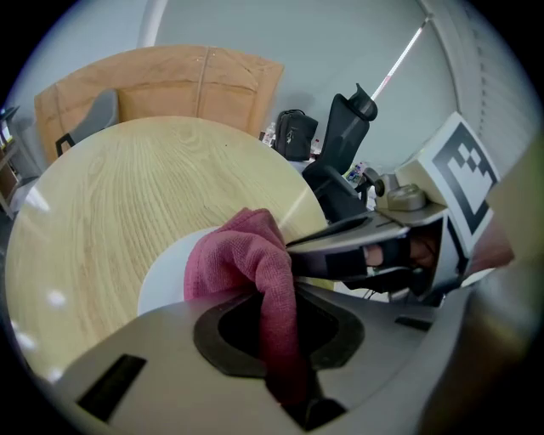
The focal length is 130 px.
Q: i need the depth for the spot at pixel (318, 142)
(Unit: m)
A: 1.035
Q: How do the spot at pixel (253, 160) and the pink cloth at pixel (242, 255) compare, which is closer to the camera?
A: pink cloth at pixel (242, 255)
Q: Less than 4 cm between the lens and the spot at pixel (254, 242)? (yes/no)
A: no
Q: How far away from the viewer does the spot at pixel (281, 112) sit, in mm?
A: 819
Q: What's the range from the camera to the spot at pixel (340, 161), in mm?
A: 839
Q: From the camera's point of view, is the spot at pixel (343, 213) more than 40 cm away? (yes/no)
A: yes
